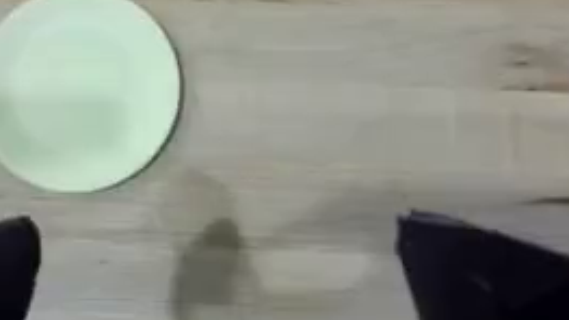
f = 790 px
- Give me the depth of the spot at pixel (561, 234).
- That's 16.9in.
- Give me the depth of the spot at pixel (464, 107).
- That's 17.2in.
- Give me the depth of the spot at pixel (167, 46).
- That's 16.9in.
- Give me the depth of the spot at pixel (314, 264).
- That's 16.7in.
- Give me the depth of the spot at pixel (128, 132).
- That's 16.7in.
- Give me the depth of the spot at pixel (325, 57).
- That's 17.2in.
